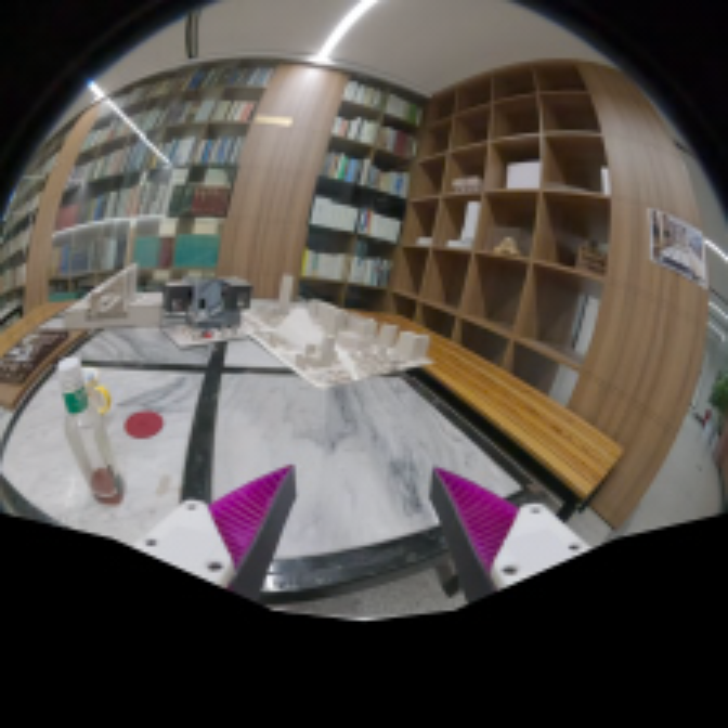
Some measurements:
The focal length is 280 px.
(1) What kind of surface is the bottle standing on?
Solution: It is standing on a white and grey marble-patterned tabletop with black strips.
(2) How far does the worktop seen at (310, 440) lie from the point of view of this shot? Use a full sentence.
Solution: In this image, the depth of the worktop seen at (310, 440) is roughly 0.5m.
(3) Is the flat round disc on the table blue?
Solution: No, the flat round disc on the table is red.
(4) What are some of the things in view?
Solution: Bottle, red disc, architectural models, table, bench, bookshelves
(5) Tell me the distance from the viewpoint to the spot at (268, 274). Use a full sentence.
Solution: From the viewpoint of this photo, the spot at (268, 274) is 2.3m away.
